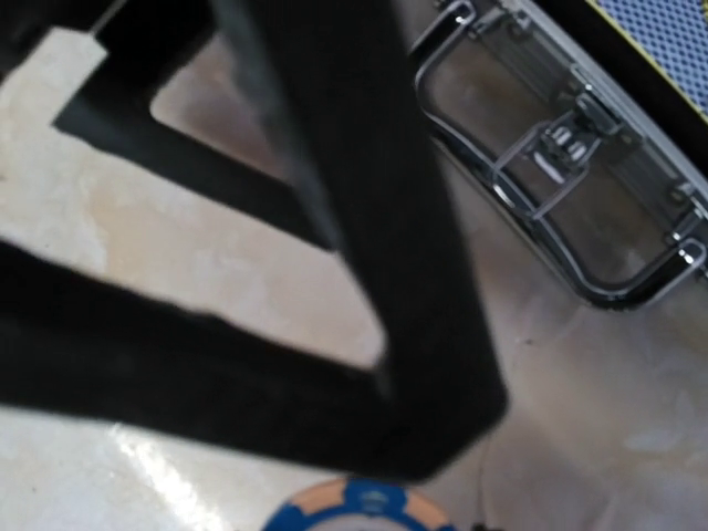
Question: For this photo, is the point at (58, 460) or the point at (392, 516) closer to the camera?
Answer: The point at (392, 516)

Question: The point at (107, 175) is how far from the camera in cm? A rough figure will do. Spell it out.
Answer: Seventeen centimetres

Question: What's the as-the-crow-flies distance from the point at (107, 175) to the point at (392, 516) in cm? A rough figure will do. Spell it out.
Answer: Fourteen centimetres

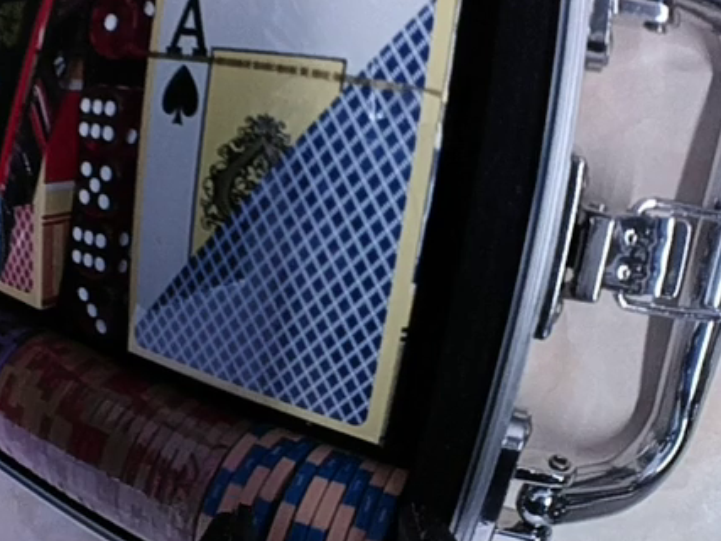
Question: The point at (260, 322) is how far from the camera in cm? A rough figure will do. Spell it out.
Answer: Twelve centimetres

Question: What's the as-the-crow-flies distance from the point at (146, 259) to the point at (260, 322) in cm? A rough figure will do. Spell it out.
Answer: Three centimetres

